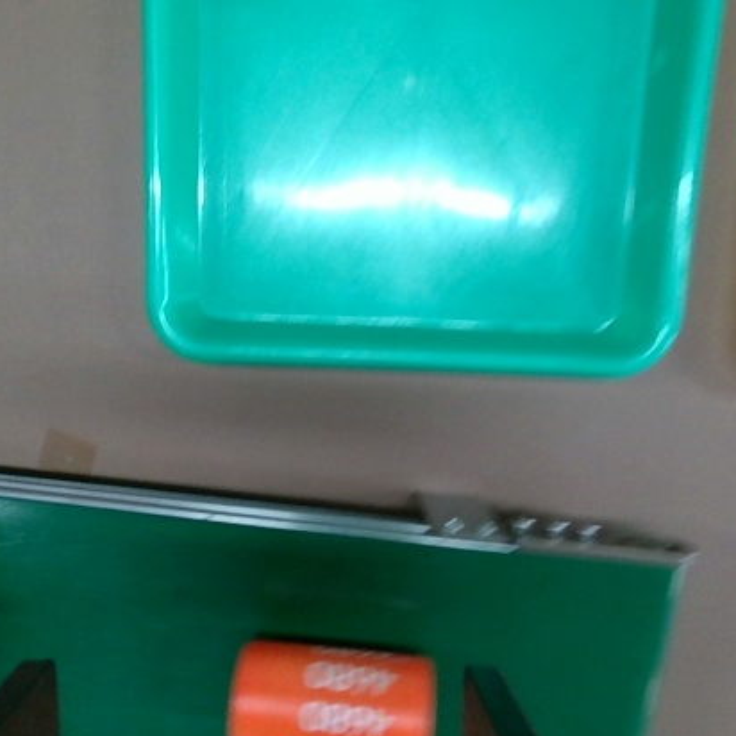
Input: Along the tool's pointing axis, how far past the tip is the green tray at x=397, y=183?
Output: 0.194 m from the fingertips.
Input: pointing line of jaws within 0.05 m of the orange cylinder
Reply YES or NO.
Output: NO
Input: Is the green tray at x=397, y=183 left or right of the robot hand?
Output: Easy: right.
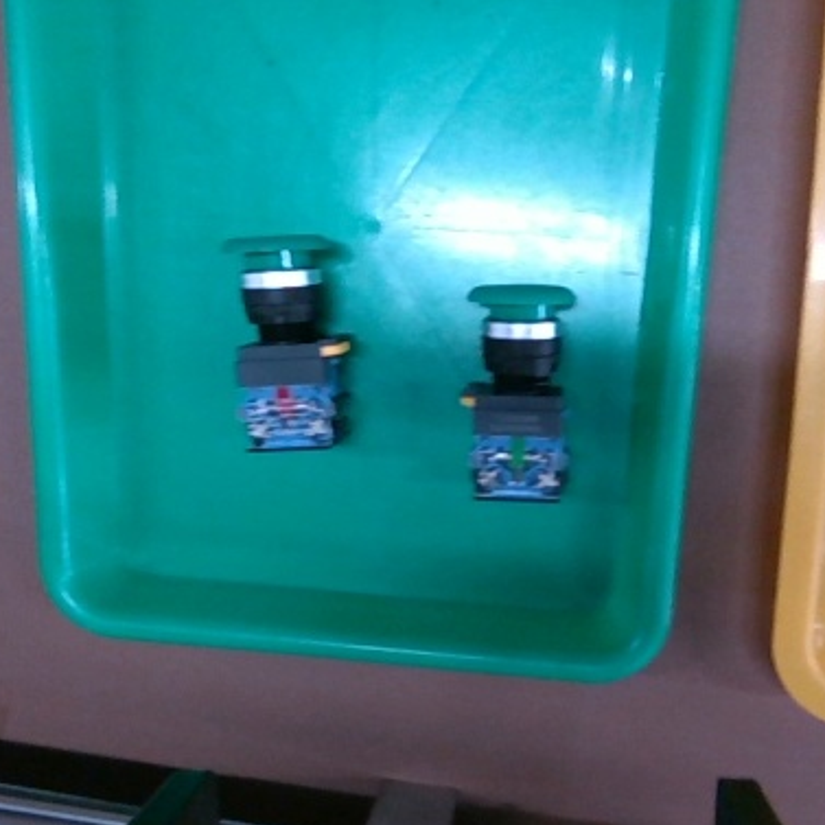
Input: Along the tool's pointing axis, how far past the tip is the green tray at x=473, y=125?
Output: 0.172 m from the fingertips.
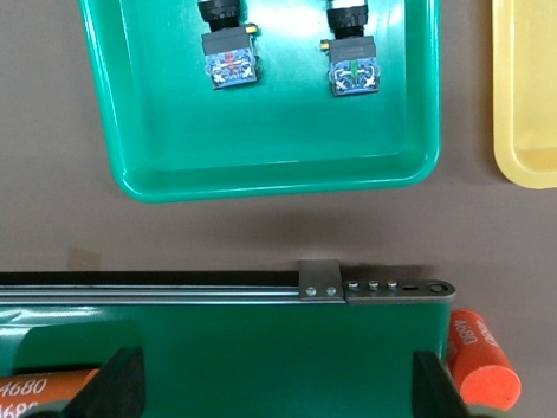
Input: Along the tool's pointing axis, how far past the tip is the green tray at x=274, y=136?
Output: 0.215 m from the fingertips.
